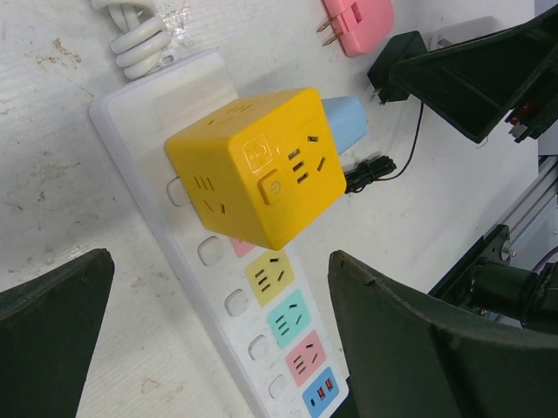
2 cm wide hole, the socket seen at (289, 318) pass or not no
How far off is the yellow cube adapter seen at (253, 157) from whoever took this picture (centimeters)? Around 16.1 cm.
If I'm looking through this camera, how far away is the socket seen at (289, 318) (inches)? Estimated at 10.7 in.
